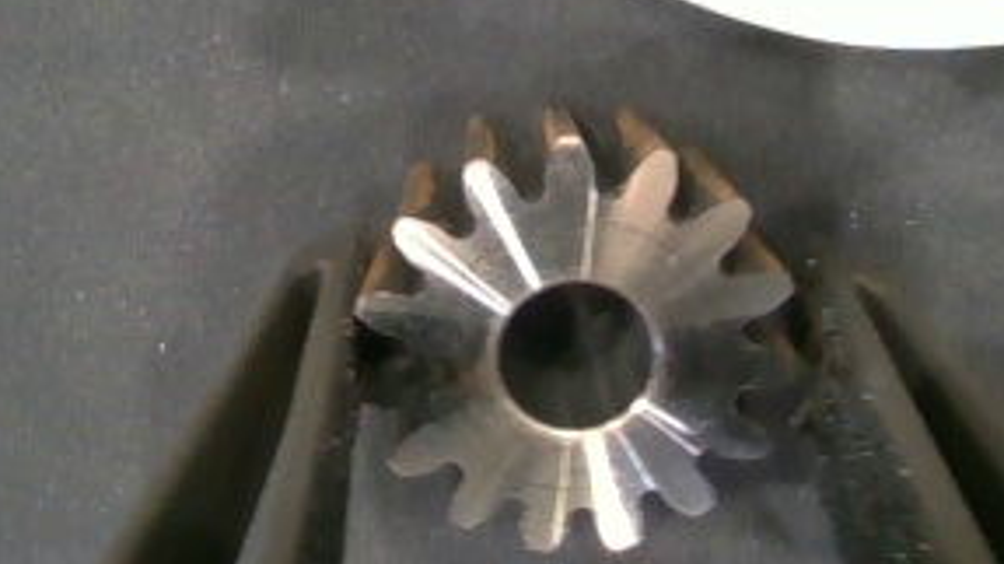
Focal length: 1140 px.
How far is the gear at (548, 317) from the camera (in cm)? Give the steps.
Actual size ~ 3.7 cm
Endpoints: (433, 222), (707, 450)
Size in the image = sqrt((707 - 433)**2 + (450 - 222)**2) = 356 px
Depth = focal length * actual size / size in the image = 1140 * 3.7 / 356 = 11.8 cm
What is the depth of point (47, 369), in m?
0.13
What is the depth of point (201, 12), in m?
0.12
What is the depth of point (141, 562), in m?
0.08
